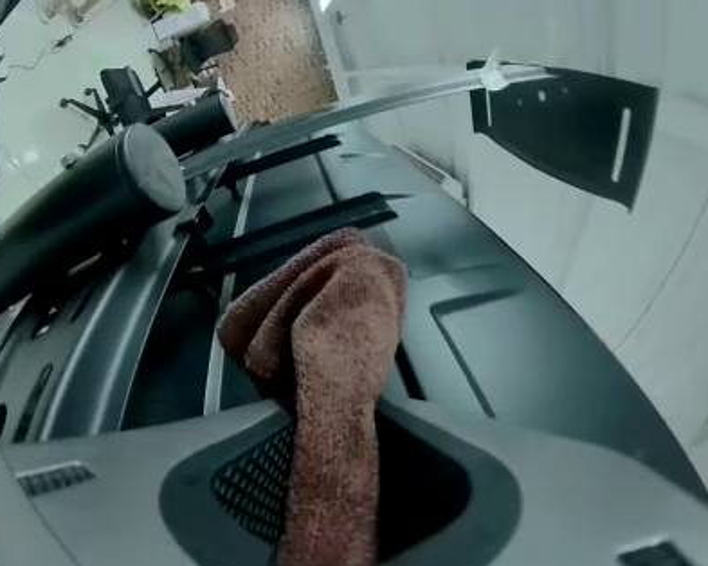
(1) In three-dimensional space, how far apart are the ribbed panel at pixel [496, 316] and the cloth at pixel [325, 410] in centimetres? Reply in plain English.
Solution: The direct distance between the ribbed panel at pixel [496, 316] and the cloth at pixel [325, 410] works out to 12 cm.
(2) In three-dimensional space, how far apart are point [382, 38] and point [116, 273] in centimetres? Reply in plain English.
Solution: The direct distance between point [382, 38] and point [116, 273] works out to 371 cm.
(3) In three-dimensional space, how far apart are point [332, 53] and point [388, 15] in centimetres? Reply in plain English.
Solution: The direct distance between point [332, 53] and point [388, 15] works out to 198 cm.
(4) In three-dimensional space, how far apart are point [512, 240] and point [321, 222] in centimetres? Reply in plain English.
Solution: The direct distance between point [512, 240] and point [321, 222] works out to 230 cm.
(5) State how much farther from the camera point [512, 240] is than the ribbed panel at pixel [496, 316]. (Unit: centimetres) Reply in plain English.
Solution: Point [512, 240] is farther from the camera than the ribbed panel at pixel [496, 316] by 188 cm.
(6) How much extra distance from the camera does point [332, 53] have compared with point [116, 273] in centimetres? Reply in plain English.
Solution: Taking point [116, 273] as the reference, point [332, 53] is farther away by 349 cm.
(7) Would point [388, 15] be farther from the viewpoint than point [314, 365]?
Solution: yes
